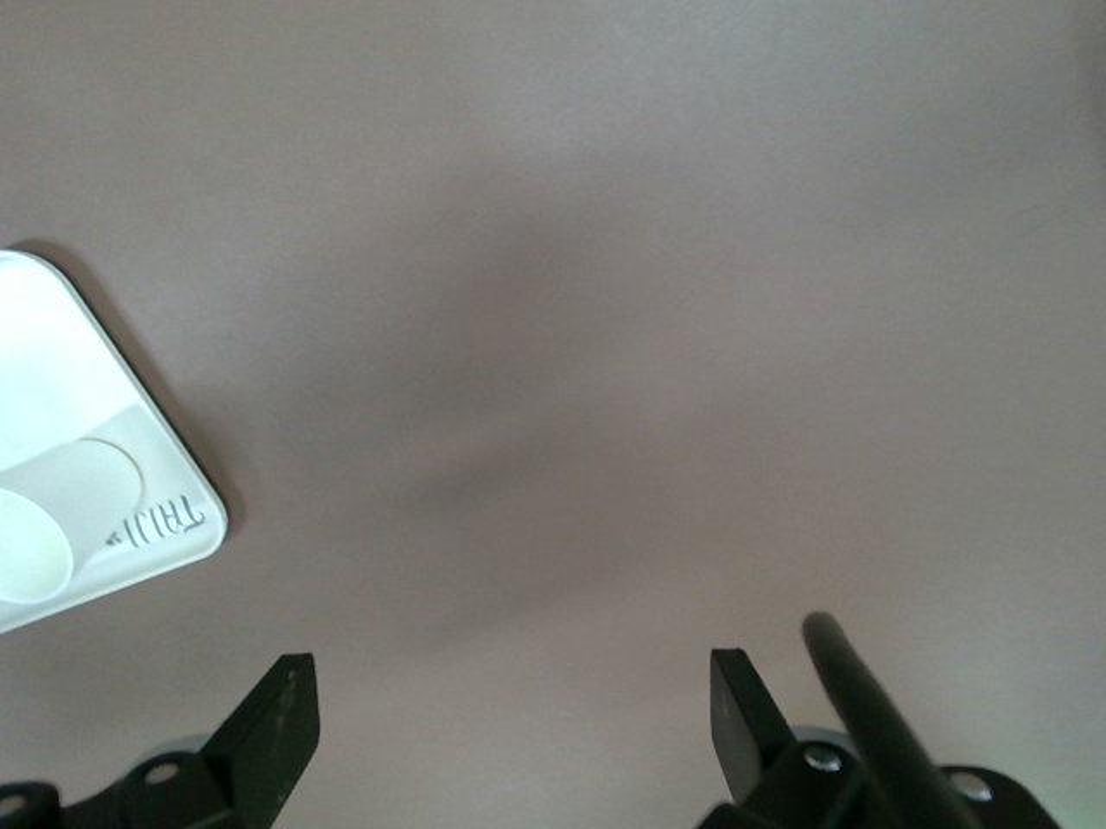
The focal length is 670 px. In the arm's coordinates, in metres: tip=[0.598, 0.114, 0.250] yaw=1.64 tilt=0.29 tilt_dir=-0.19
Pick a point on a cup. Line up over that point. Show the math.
Cup: pixel (63, 499)
Where the gripper would land: (566, 353)
Offset right in the picture ≈ -0.278 m
Offset up in the picture ≈ -0.066 m
Picture right, in the arm's axes = (cos(yaw), sin(yaw)) = (cos(1.64), sin(1.64)) = (-0.069, 0.998)
Picture up, in the arm's axes = (-sin(yaw), cos(yaw)) = (-0.998, -0.069)
Move = offset right × picture right + offset up × picture up = -0.278 × (-0.069, 0.998) + (-0.066) × (-0.998, -0.069) = (0.085, -0.273) m
Goal = tip + move = (0.598, 0.114) + (0.085, -0.273) = (0.683, -0.159) m
Distance to move = √(0.085² + (-0.273)²) = 0.286 m
Lined up before the move (within 0.02 m)? 0.286 ≥ 0.02, so no
